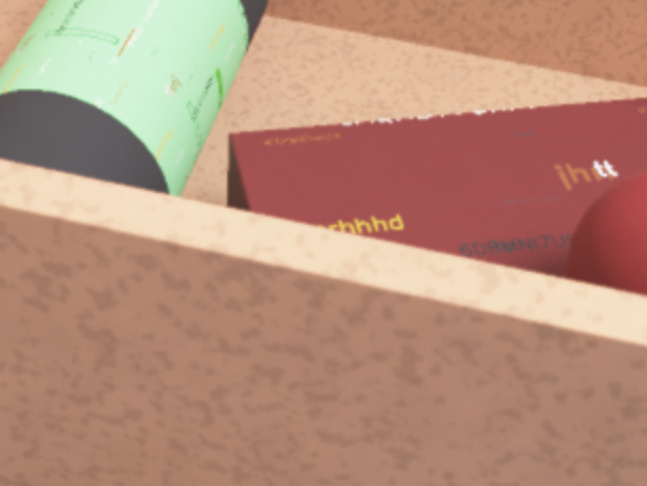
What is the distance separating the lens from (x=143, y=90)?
490 millimetres

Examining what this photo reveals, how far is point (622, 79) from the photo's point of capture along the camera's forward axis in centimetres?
64.9

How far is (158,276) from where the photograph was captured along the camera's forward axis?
0.797ft

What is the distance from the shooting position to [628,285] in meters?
0.392
